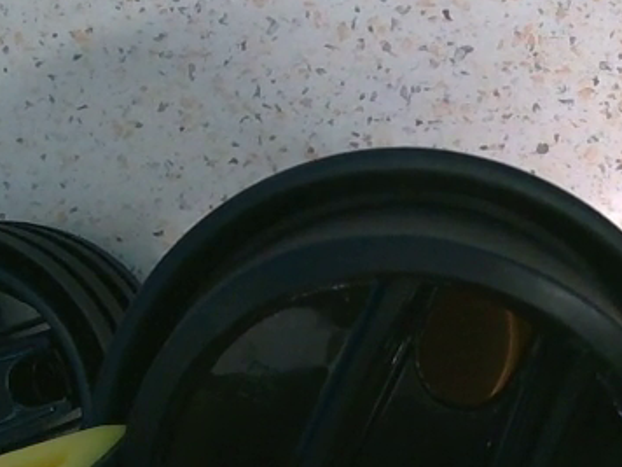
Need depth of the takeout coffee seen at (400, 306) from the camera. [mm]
80 millimeters.

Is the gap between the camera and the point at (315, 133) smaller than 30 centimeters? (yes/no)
Yes.

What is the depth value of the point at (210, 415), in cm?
8.6 centimeters.

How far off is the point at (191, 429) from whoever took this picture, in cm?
8.7 centimeters.

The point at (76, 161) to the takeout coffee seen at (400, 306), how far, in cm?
15.8 centimeters.

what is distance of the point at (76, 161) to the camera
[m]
0.213 meters.

